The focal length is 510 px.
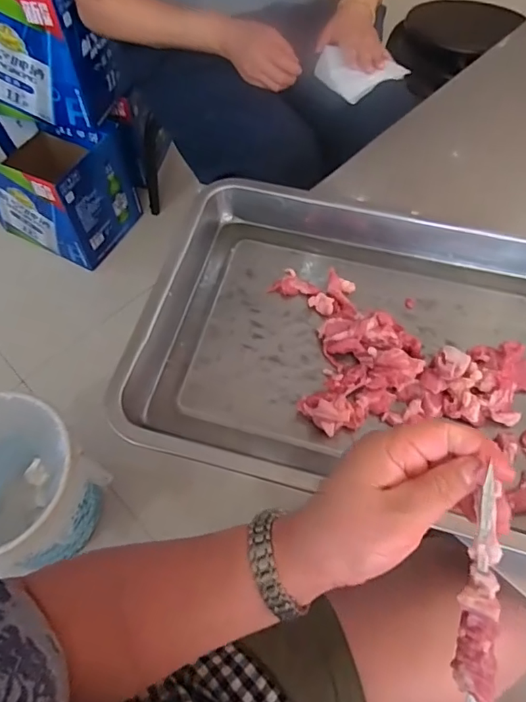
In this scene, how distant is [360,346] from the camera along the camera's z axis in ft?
1.498

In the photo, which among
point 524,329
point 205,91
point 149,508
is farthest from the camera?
point 149,508

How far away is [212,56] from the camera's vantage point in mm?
795

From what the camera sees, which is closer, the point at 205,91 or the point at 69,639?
the point at 69,639

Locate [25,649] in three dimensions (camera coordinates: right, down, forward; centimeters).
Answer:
(-11.0, 13.7, 24.7)

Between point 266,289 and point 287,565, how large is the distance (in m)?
0.274

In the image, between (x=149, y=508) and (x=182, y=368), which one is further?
(x=149, y=508)

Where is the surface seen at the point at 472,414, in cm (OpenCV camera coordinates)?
(16.9, 5.0, 42.0)

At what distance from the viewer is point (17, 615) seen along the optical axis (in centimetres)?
27.1

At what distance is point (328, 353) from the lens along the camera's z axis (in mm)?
462

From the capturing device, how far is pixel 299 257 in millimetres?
511

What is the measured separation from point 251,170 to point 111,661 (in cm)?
65.9

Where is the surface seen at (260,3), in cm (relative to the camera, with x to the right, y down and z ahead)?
(-0.4, -56.2, 78.9)

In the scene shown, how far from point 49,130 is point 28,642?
119.4cm

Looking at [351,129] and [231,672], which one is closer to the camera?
[231,672]

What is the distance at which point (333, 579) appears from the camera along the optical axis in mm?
283

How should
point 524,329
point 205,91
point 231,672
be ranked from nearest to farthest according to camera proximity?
1. point 231,672
2. point 524,329
3. point 205,91

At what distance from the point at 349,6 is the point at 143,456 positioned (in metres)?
0.857

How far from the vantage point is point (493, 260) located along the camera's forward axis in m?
0.506

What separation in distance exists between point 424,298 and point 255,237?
18.0cm

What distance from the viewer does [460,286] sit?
1.646 ft

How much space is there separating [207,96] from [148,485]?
0.705m

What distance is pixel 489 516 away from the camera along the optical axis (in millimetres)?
282
